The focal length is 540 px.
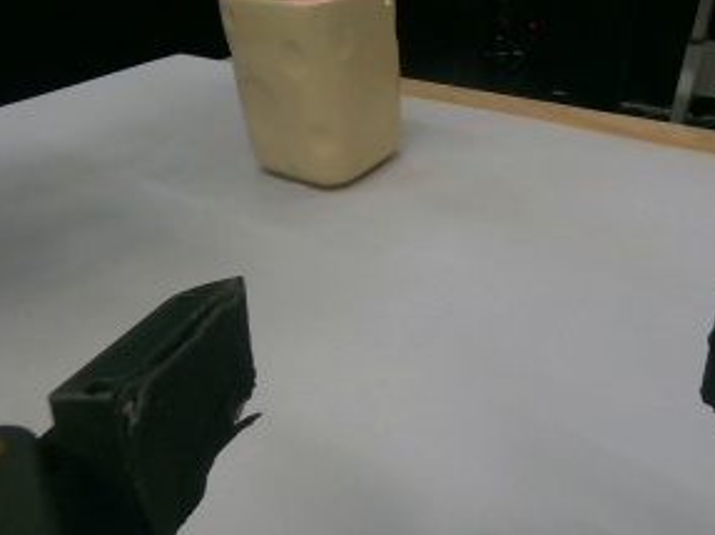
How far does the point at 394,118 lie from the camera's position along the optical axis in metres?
0.36

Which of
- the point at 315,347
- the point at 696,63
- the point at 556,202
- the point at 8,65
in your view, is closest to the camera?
the point at 315,347

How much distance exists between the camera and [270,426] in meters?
0.20

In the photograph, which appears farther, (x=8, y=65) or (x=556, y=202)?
(x=8, y=65)

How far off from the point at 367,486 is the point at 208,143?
1.067 feet

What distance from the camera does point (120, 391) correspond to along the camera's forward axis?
65 millimetres

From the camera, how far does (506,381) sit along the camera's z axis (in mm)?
207

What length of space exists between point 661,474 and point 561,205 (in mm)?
178

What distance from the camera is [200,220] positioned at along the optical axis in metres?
0.34

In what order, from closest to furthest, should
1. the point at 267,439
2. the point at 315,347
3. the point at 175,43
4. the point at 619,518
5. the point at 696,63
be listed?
1. the point at 619,518
2. the point at 267,439
3. the point at 315,347
4. the point at 175,43
5. the point at 696,63

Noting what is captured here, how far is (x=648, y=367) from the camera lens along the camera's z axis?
203 millimetres

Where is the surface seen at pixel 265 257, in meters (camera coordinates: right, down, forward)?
(-0.048, -0.005, 0.295)

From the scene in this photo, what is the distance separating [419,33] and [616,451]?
1.64 metres

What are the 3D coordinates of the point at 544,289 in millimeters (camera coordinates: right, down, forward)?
(89, 11, 248)

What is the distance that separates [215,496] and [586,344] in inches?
6.02

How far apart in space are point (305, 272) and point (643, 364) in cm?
16.4

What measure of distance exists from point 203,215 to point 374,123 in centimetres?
11.9

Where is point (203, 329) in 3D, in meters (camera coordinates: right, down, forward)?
(-0.022, 0.009, 0.081)

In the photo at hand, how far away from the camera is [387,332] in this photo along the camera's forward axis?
0.24m

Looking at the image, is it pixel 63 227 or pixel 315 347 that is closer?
pixel 315 347

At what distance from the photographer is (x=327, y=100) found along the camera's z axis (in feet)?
1.02

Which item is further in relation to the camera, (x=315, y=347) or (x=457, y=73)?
(x=457, y=73)

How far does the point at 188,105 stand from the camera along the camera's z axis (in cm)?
50.5
